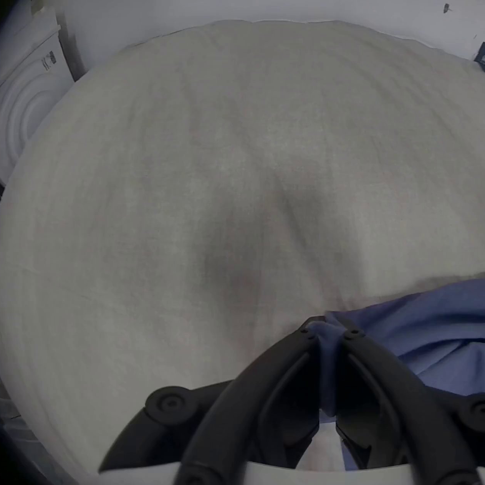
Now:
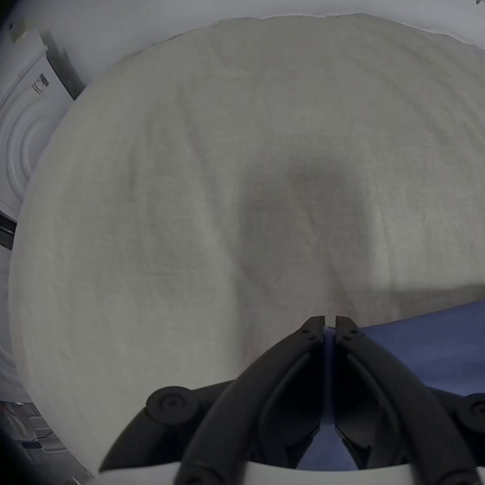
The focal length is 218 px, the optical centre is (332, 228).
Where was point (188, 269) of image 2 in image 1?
[160, 165]
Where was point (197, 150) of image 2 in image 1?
[187, 96]
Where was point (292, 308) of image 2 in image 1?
[238, 185]
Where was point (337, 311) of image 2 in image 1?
[277, 188]
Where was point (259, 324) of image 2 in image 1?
[208, 198]
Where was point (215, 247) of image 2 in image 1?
[187, 148]
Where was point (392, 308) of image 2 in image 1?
[329, 190]
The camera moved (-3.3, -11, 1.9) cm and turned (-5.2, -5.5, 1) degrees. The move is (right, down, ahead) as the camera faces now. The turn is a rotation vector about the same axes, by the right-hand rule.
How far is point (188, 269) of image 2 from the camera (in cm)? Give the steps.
Match in image 1: (160, 165)
Lens distortion: too large to triangulate
Depth by eye ≈ 15.7 cm
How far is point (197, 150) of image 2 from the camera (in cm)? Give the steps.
Match in image 1: (187, 96)
Lens distortion: too large to triangulate
Depth by eye ≈ 19.8 cm
